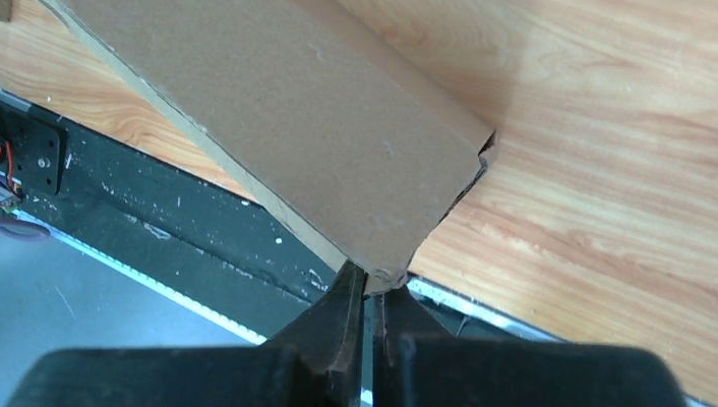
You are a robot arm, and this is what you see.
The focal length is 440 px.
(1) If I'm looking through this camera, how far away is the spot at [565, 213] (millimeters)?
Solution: Somewhere near 296 mm.
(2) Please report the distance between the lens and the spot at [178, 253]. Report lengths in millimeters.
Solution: Estimated at 412 mm.
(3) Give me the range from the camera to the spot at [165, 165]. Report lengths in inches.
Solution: Roughly 15.8 in.
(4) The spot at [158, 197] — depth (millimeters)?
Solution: Estimated at 410 mm.
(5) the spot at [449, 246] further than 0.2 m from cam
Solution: yes
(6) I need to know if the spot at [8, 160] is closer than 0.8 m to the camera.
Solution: yes
